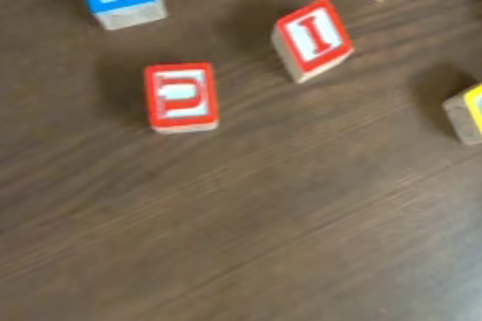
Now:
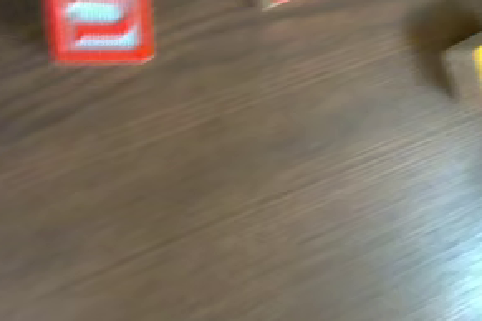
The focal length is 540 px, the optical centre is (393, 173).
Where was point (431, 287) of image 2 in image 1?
[457, 304]
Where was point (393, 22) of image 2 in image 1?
[399, 84]
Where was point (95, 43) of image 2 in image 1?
[178, 114]
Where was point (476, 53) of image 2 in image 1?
[465, 99]
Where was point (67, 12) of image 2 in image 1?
[159, 94]
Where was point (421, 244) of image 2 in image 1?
[444, 265]
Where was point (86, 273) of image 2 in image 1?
[173, 296]
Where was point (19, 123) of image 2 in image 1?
[125, 180]
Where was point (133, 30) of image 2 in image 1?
[203, 103]
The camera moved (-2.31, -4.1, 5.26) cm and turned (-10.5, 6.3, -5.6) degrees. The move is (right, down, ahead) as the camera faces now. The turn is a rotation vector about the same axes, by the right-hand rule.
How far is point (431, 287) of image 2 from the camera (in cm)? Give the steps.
In image 1: (457, 304)
Lens distortion: small
With the camera's turn undone = (457, 304) rotated by (10.5, -6.3, 5.6) degrees = (388, 205)
Parallax in y = 205 - 287 = -82 px
Pixels from centre = 205 - 173 = 32 px
Depth = (focal length * move down - pixels from centre * move ahead) / parallax = (540 * (-4.1) - 32 * 5.26) / (-82) = (-2214 - 168.32) / (-82) = -2382.32 / (-82) = 29.1 cm
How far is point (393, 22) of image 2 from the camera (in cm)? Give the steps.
In image 1: (399, 84)
Lens distortion: small
With the camera's turn undone = (399, 84) rotated by (10.5, -6.3, 5.6) degrees = (352, -24)
Parallax in y = -24 - 22 = -46 px
Pixels from centre = -24 - 173 = -197 px
Depth = (focal length * move down - pixels from centre * move ahead) / parallax = (540 * (-4.1) - (-197) * 5.26) / (-46) = (-2214 - (-1036.22)) / (-46) = -1177.78 / (-46) = 25.6 cm
